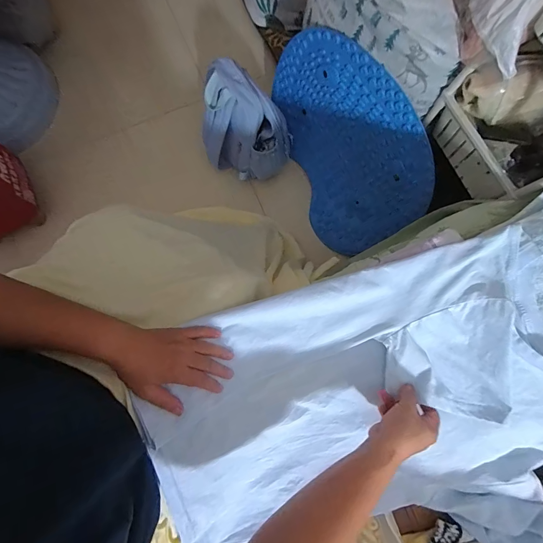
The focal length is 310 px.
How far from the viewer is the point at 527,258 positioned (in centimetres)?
47.1

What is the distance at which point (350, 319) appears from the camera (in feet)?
1.604

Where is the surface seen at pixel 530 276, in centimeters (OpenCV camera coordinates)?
(39.7, 0.8, 47.8)

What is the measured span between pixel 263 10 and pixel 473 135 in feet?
3.028

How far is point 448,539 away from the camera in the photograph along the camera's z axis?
0.471 m

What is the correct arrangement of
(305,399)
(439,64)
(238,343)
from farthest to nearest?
(439,64), (305,399), (238,343)

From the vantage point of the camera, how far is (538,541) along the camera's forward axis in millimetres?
441

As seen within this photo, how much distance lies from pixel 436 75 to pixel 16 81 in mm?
1304

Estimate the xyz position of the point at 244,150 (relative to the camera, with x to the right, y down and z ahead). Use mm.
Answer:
(-80, -366, 944)

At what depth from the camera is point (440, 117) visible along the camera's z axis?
27.66 inches

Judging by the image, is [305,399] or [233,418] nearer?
[233,418]

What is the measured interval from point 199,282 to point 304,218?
0.773m

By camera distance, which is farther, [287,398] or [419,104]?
[419,104]

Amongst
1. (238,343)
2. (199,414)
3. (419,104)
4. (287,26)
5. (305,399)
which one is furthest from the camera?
(287,26)

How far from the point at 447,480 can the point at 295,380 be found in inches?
10.71

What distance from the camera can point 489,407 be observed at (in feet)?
1.489

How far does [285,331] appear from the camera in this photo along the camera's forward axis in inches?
18.88

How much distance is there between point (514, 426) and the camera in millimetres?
453

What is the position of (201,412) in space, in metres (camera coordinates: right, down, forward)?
(-0.096, 0.191, 0.425)

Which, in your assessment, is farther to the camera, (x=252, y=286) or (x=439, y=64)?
(x=439, y=64)

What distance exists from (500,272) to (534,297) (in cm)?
6.7

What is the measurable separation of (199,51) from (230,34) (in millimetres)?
173

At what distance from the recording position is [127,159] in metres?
1.264
